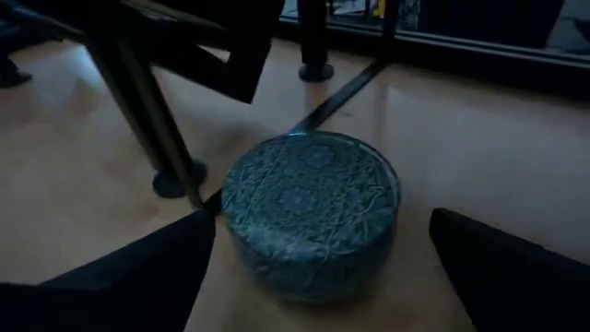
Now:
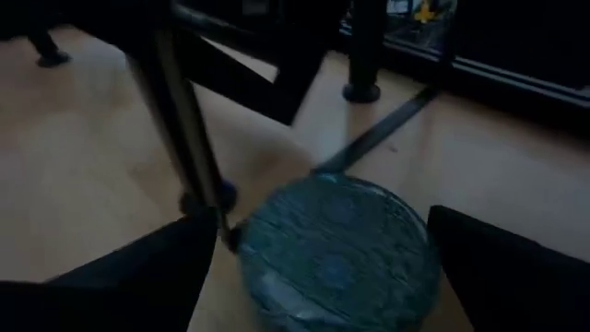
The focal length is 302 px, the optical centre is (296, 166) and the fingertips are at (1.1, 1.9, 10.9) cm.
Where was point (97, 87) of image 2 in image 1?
[61, 98]
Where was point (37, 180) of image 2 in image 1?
[14, 185]
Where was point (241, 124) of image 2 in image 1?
[207, 113]
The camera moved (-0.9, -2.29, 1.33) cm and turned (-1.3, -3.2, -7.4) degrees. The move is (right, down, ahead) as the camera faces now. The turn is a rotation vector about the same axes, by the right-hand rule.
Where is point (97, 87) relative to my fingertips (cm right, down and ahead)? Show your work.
Same point in image 1: (61, 98)
Lens distortion: small
Without the rotation = (61, 98) rotated by (1.3, 3.2, 7.4) degrees = (96, 66)
Parallax in y = 66 - 87 = -21 px
Pixels from centre = 66 - 166 = -100 px
Depth = (focal length · move down - pixels from centre · move ahead) / parallax = (302 · (-2.29) - (-100) · 1.33) / (-21) = (-691.58 - (-133)) / (-21) = -558.58 / (-21) = 26.6 cm
Right of the camera ≈ -17.8 cm
Down from the camera ≈ -7.1 cm
From the fingertips = (right, down, depth) - fingertips = (-17.8, -7.1, 26.6) - (1.1, 1.9, 10.9) = (-18.9, -9.0, 15.7) cm
Would the fingertips close on that exact spot? no
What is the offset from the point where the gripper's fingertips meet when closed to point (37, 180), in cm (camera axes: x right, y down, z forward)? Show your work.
Same point in image 1: (14, 185)
Lens distortion: small
Without the rotation = (14, 185) rotated by (1.3, 3.2, 7.4) degrees = (44, 144)
Parallax in y = 144 - 180 = -36 px
Pixels from centre = 144 - 166 = -22 px
Depth = (focal length · move down - pixels from centre · move ahead) / parallax = (302 · (-2.29) - (-22) · 1.33) / (-36) = (-691.58 - (-29.26)) / (-36) = -662.32 / (-36) = 18.4 cm
Right of the camera ≈ -16.1 cm
Down from the camera ≈ 0.9 cm
From the fingertips = (right, down, depth) - fingertips = (-16.1, 0.9, 18.4) - (1.1, 1.9, 10.9) = (-17.2, -1.0, 7.5) cm
Would the fingertips close on that exact spot? no
